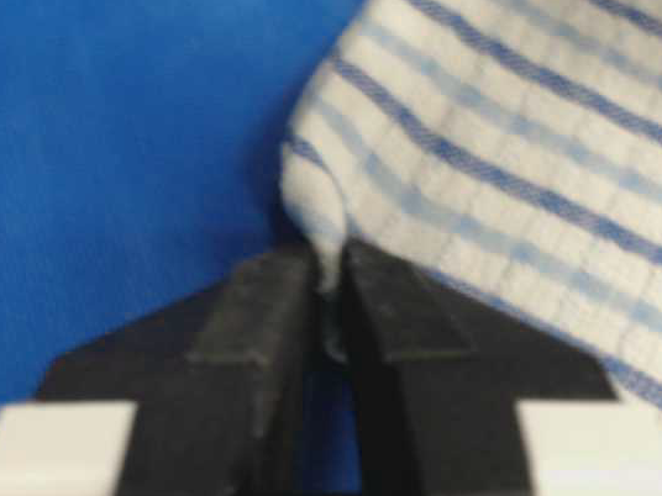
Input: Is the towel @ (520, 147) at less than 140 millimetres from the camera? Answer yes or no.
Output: no
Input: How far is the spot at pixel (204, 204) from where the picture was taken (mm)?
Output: 167 millimetres
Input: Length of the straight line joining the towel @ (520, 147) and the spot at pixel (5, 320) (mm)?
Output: 115 millimetres
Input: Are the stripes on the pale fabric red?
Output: No, they are blue.
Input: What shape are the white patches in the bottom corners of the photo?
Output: Roughly rectangular
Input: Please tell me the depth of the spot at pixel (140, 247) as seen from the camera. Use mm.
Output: 163 millimetres
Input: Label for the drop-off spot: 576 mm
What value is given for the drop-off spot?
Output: 576 mm
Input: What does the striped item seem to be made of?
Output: Woven fabric
